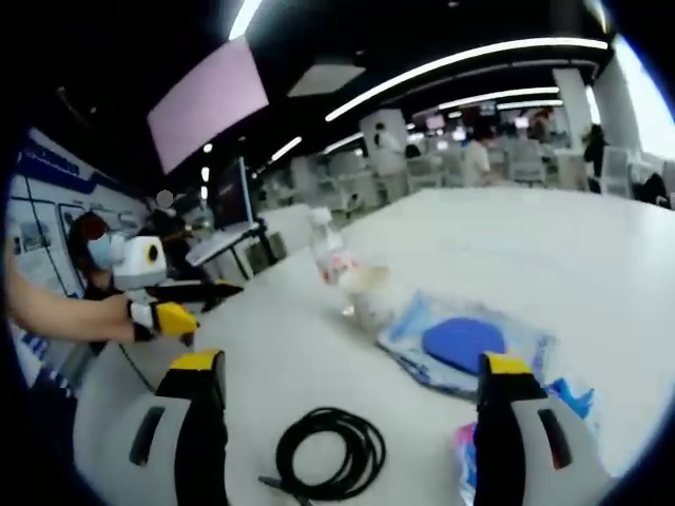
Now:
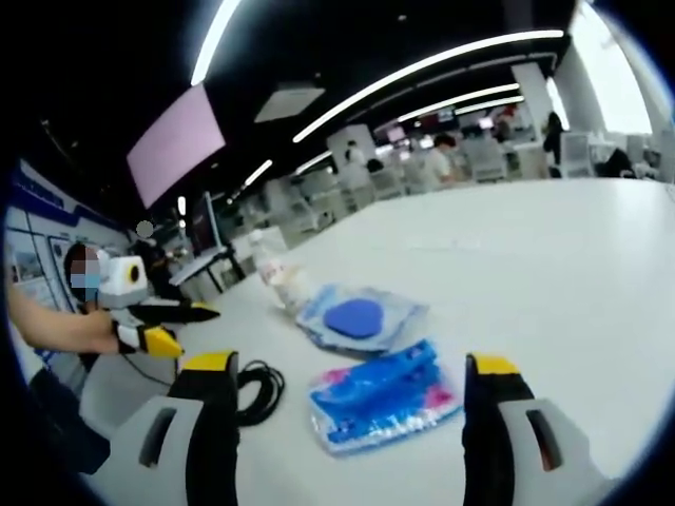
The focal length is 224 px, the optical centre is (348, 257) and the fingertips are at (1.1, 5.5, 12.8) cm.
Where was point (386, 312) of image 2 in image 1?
[510, 342]
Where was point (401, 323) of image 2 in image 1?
[535, 358]
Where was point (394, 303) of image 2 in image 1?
[518, 330]
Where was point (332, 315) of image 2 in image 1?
[436, 340]
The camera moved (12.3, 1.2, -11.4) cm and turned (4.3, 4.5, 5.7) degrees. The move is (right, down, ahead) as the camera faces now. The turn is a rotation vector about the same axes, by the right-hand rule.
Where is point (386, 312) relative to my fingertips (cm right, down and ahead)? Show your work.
Match in image 1: (510, 342)
Lens distortion: too large to triangulate
Depth by eye: about 31.6 cm
Right of the camera: about 5.6 cm
Down from the camera: about 8.1 cm
Offset = (right, down, depth) - fingertips = (5.6, 8.1, 31.6) - (1.1, 5.5, 12.8) = (4.5, 2.6, 18.8) cm
If I closed now, would that point be between the fingertips? no
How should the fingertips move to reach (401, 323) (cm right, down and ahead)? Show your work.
Match in image 1: (535, 358)
Lens distortion: too large to triangulate
Depth by eye: about 27.7 cm
Right of the camera: about 6.9 cm
Down from the camera: about 8.6 cm
Offset = (right, down, depth) - fingertips = (6.9, 8.6, 27.7) - (1.1, 5.5, 12.8) = (5.8, 3.1, 14.9) cm
If I closed now, would that point be between the fingertips? no
